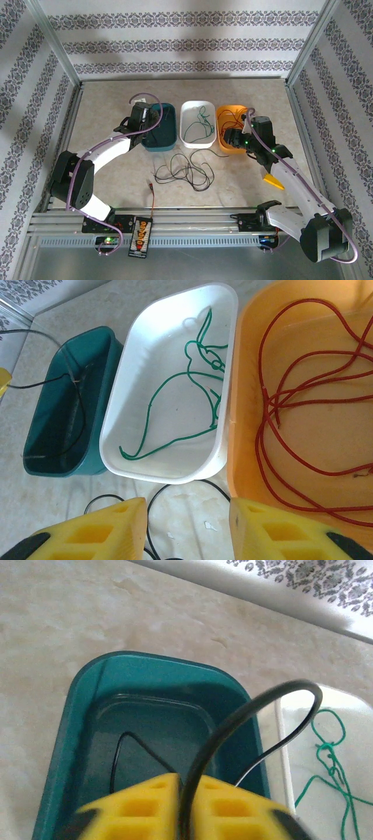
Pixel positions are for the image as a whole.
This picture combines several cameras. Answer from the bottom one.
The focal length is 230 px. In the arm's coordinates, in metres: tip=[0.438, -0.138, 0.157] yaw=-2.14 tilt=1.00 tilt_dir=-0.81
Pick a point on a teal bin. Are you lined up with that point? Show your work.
Teal bin: at (76, 694)
Spot straight below the gripper: (128, 808)
Offset right in the picture ≈ -0.058 m
Offset up in the picture ≈ 0.072 m
Picture right, in the arm's axes = (cos(yaw), sin(yaw)) = (cos(-2.14), sin(-2.14)) = (-0.539, -0.842)
Picture up, in the arm's axes = (-sin(yaw), cos(yaw)) = (0.842, -0.539)
Move = offset right × picture right + offset up × picture up = -0.058 × (-0.539, -0.842) + 0.072 × (0.842, -0.539) = (0.092, 0.010) m
New position = tip + move = (0.438, -0.138) + (0.092, 0.010) = (0.530, -0.128) m
Length of the move = √(0.092² + 0.010²) = 0.093 m
Lined up (within 0.02 m)? 0.093 ≥ 0.02, so no
